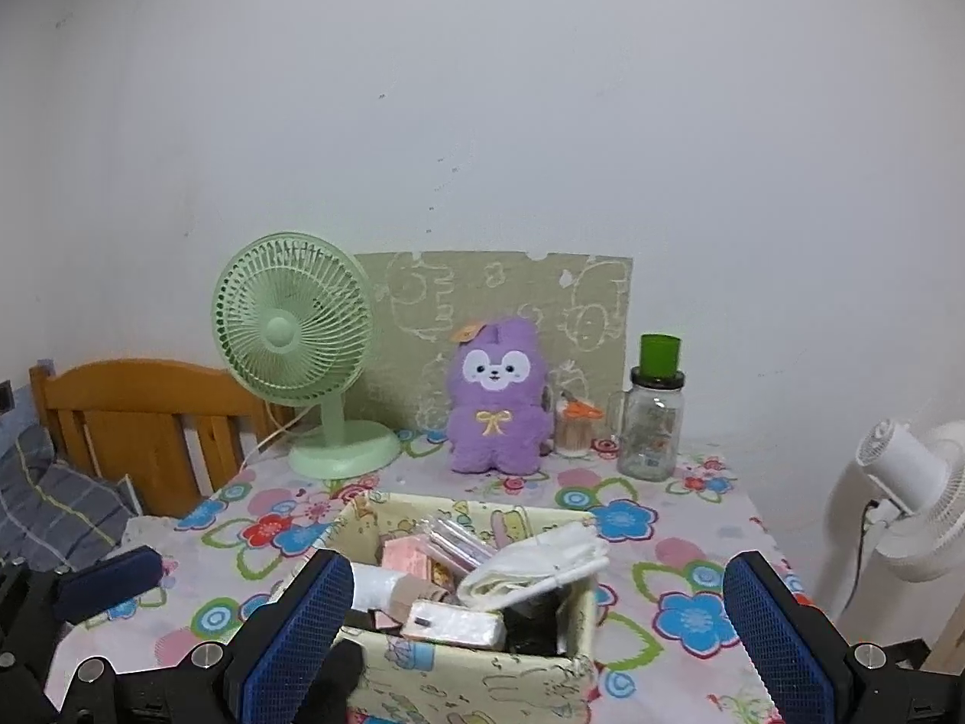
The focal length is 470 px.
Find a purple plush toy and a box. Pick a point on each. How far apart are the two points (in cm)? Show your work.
Purple plush toy: at (500, 426), depth: about 60.4 cm
Box: at (419, 684), depth: about 23.2 cm
Gap in the image plane: about 14.6 cm
Depth gap = 60.4 - 23.2 = 37.2 cm
Distance = sqrt(gap in the image plane^2 + depth gap^2) = sqrt(14.6^2 + 37.2^2) = 40.0 cm
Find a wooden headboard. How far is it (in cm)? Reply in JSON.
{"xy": [135, 408], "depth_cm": 73.3}
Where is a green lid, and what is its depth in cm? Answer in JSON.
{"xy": [657, 350], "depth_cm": 56.3}
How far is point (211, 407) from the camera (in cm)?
72.5
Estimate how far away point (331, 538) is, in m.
0.317
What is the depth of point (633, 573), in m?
0.434
